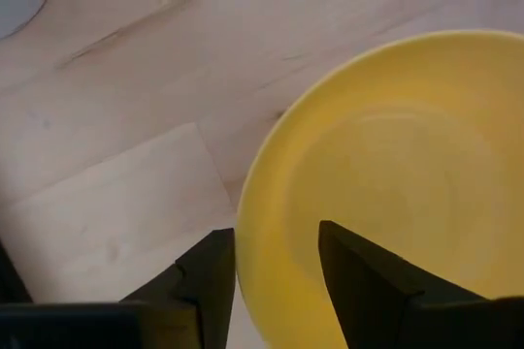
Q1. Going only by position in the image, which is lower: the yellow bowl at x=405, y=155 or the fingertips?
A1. The fingertips

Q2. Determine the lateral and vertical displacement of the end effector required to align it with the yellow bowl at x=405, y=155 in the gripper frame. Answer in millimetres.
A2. Right 52 mm; up 22 mm

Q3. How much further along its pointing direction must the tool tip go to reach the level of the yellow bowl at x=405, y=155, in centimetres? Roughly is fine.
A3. 2 cm

